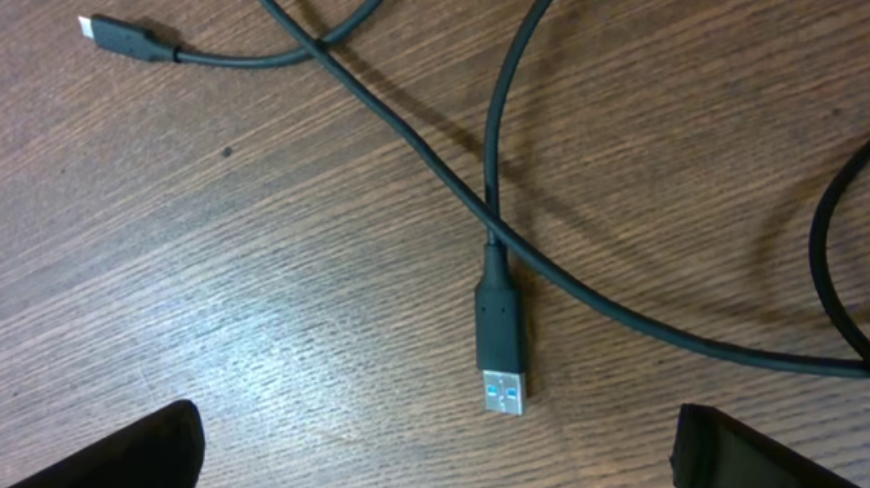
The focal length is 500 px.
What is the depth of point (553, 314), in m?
0.15
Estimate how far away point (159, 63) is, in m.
0.19
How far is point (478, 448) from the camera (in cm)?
15.3
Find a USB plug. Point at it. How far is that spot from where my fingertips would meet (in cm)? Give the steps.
Where the fingertips would meet: at (445, 428), depth ≈ 9.5 cm
USB plug: at (501, 330), depth ≈ 14.3 cm
Ahead = object depth - fingertip depth = 14.3 - 9.5 = 4.8 cm
Right of the fingertips ≈ 1.6 cm
Down from the fingertips ≈ -1.0 cm
Distance = sqrt(ahead^2 + right^2 + down^2) = sqrt(4.8^2 + 1.6^2 + (-1.0)^2) = 5.2 cm
